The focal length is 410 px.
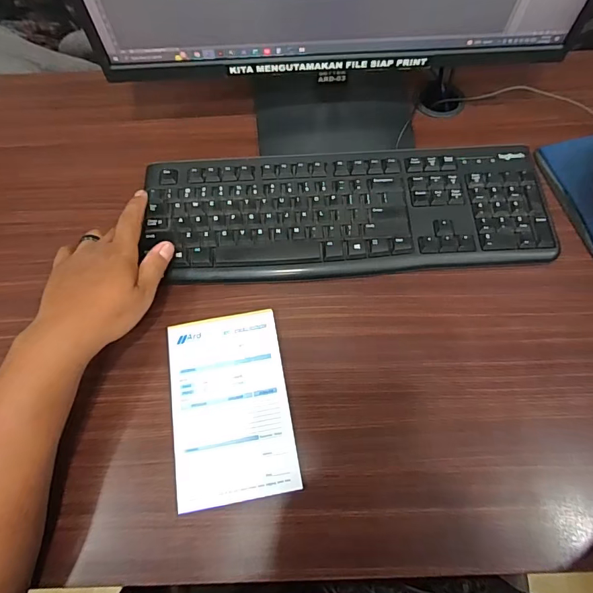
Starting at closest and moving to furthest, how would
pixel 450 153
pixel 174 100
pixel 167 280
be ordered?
pixel 167 280, pixel 450 153, pixel 174 100

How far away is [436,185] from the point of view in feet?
1.482

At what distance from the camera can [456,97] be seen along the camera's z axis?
52.6cm

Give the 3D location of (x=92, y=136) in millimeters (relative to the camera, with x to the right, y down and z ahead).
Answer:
(-259, -203, 519)

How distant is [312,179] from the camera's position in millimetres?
457

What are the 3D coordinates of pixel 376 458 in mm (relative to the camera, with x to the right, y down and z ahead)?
(71, 144, 362)

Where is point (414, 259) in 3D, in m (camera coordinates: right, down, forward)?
(0.123, -0.039, 0.425)

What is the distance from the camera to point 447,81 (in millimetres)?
525

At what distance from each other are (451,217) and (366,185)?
9.7 cm

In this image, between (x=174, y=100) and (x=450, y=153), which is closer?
(x=450, y=153)

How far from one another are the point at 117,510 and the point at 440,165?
473 mm

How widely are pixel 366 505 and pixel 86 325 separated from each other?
0.279 m

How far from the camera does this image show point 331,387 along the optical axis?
0.387 meters

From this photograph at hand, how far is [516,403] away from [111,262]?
1.292ft

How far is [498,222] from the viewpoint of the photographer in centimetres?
43.3

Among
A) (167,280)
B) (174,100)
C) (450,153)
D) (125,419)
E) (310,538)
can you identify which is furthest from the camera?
(174,100)

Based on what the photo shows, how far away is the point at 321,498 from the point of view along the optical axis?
0.350m

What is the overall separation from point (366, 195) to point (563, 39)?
10.14 inches

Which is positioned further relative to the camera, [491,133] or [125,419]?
[491,133]

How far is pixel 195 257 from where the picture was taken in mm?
425

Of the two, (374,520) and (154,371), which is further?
(154,371)

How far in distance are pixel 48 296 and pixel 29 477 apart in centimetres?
14.6

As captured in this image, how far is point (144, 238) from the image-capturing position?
430 millimetres
